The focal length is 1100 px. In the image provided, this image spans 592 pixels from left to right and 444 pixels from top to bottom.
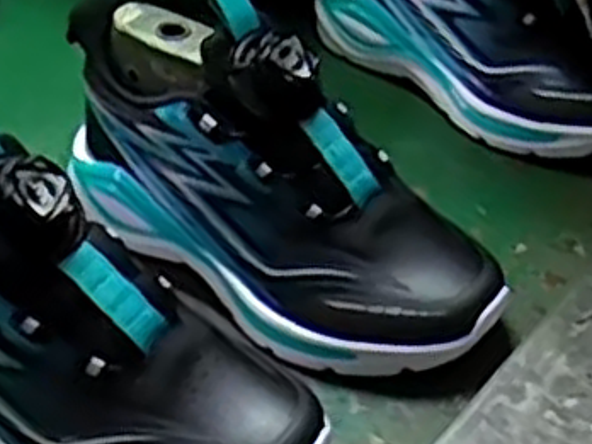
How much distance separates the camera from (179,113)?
49.1 cm

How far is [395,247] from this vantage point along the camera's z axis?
482mm

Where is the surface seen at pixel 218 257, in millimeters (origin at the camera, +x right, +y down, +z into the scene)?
(-35, 17, 507)

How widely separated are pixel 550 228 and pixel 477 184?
55 mm

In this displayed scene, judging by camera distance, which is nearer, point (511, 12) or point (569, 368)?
point (569, 368)

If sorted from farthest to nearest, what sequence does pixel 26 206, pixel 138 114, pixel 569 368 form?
pixel 138 114
pixel 569 368
pixel 26 206

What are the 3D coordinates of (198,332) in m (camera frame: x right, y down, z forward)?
(-0.038, 0.043, 0.429)

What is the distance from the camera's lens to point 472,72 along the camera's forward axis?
0.619 m

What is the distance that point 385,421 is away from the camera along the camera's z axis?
470 millimetres

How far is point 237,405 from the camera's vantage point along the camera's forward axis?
41.8 cm

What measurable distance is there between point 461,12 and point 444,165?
0.086m

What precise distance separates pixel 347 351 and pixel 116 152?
14.8cm

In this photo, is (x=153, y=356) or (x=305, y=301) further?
(x=305, y=301)

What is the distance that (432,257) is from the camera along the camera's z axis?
48.0cm

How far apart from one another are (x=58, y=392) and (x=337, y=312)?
0.419ft

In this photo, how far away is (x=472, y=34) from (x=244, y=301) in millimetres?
220

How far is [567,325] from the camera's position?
47.5 centimetres

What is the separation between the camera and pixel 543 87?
0.598 m

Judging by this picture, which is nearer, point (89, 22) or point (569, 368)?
point (569, 368)

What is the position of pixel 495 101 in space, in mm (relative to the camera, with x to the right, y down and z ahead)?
(112, -67, 610)

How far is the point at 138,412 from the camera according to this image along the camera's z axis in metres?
0.409

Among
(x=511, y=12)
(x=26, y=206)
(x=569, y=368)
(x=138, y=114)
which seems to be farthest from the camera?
(x=511, y=12)

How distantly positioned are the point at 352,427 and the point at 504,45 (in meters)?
0.251
